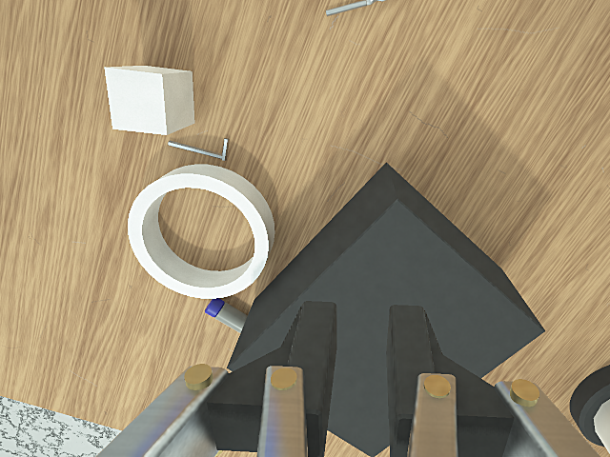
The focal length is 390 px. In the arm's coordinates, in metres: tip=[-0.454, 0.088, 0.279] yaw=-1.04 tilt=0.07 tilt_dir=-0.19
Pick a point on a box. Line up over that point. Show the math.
Box: at (377, 274)
Where the gripper would land: (356, 151)
Error right in the picture ~ 0.013 m
Error up in the picture ~ -0.052 m
Picture right, in the arm's axes = (cos(yaw), sin(yaw)) = (cos(-1.04), sin(-1.04)) = (0.506, -0.862)
Picture up, in the arm's axes = (-sin(yaw), cos(yaw)) = (0.862, 0.506)
Move = error right * picture right + error up * picture up = 0.013 * (0.506, -0.862) + (-0.052) * (0.862, 0.506) = (-0.038, -0.038) m
New position = tip + move = (-0.454, 0.088) + (-0.038, -0.038) = (-0.492, 0.050) m
Length of the move = sqrt((-0.038)**2 + (-0.038)**2) = 0.054 m
Lined up to begin with (within 0.02 m)? 0.054 >= 0.02, so no
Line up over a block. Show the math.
Block: at (150, 98)
Where the gripper would land: (356, 151)
Error right in the picture ~ -0.113 m
Error up in the picture ~ 0.036 m
Picture right, in the arm's axes = (cos(yaw), sin(yaw)) = (cos(-1.04), sin(-1.04)) = (0.506, -0.862)
Picture up, in the arm's axes = (-sin(yaw), cos(yaw)) = (0.862, 0.506)
Move = error right * picture right + error up * picture up = -0.113 * (0.506, -0.862) + 0.036 * (0.862, 0.506) = (-0.026, 0.116) m
New position = tip + move = (-0.454, 0.088) + (-0.026, 0.116) = (-0.480, 0.204) m
Length of the move = sqrt((-0.026)**2 + 0.116**2) = 0.119 m
Lined up to begin with (within 0.02 m)? 0.119 >= 0.02, so no
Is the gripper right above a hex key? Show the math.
Hex key: at (202, 150)
Where the gripper would land: (356, 151)
Error right in the picture ~ -0.104 m
Error up in the picture ~ -0.001 m
Picture right, in the arm's axes = (cos(yaw), sin(yaw)) = (cos(-1.04), sin(-1.04)) = (0.506, -0.862)
Picture up, in the arm's axes = (-sin(yaw), cos(yaw)) = (0.862, 0.506)
Move = error right * picture right + error up * picture up = -0.104 * (0.506, -0.862) + (-0.001) * (0.862, 0.506) = (-0.053, 0.089) m
New position = tip + move = (-0.454, 0.088) + (-0.053, 0.089) = (-0.507, 0.177) m
Length of the move = sqrt((-0.053)**2 + 0.089**2) = 0.104 m
Lined up (within 0.02 m)? 0.104 >= 0.02, so no
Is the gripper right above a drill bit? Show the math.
Drill bit: at (350, 7)
Where the gripper would land: (356, 151)
Error right in the picture ~ -0.006 m
Error up in the picture ~ 0.087 m
Picture right, in the arm's axes = (cos(yaw), sin(yaw)) = (cos(-1.04), sin(-1.04)) = (0.506, -0.862)
Picture up, in the arm's axes = (-sin(yaw), cos(yaw)) = (0.862, 0.506)
Move = error right * picture right + error up * picture up = -0.006 * (0.506, -0.862) + 0.087 * (0.862, 0.506) = (0.072, 0.049) m
New position = tip + move = (-0.454, 0.088) + (0.072, 0.049) = (-0.382, 0.137) m
Length of the move = sqrt(0.072**2 + 0.049**2) = 0.087 m
Lined up (within 0.02 m)? 0.087 >= 0.02, so no
